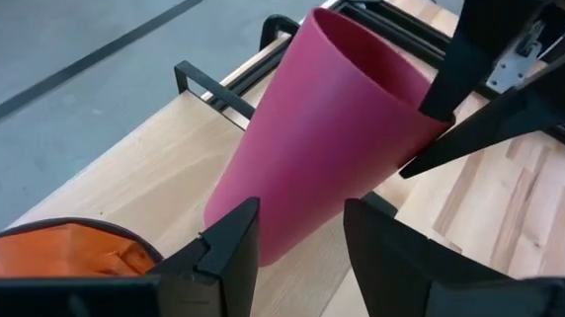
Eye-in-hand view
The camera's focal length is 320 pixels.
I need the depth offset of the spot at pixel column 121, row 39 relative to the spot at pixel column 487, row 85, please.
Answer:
112.7 cm
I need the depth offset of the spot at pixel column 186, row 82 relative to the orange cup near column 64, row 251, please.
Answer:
16.9 cm
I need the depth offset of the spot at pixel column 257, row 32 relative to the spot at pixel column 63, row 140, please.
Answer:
52.0 cm
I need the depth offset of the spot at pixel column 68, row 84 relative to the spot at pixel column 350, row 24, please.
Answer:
131.5 cm
